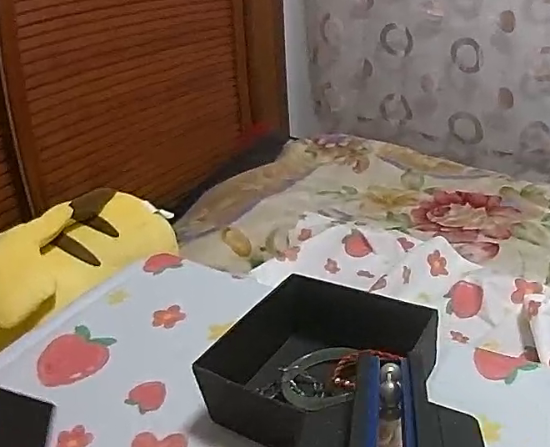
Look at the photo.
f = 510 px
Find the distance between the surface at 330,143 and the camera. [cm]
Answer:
From the viewpoint of this photo, the surface at 330,143 is 157.6cm away.
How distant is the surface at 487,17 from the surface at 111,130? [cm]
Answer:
The surface at 111,130 and the surface at 487,17 sit about 153.4cm from each other.
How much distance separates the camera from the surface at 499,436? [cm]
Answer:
The estimated depth of the surface at 499,436 from the camera is 30.4cm.
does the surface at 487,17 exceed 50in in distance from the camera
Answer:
Yep
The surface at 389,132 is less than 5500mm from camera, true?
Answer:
Yep
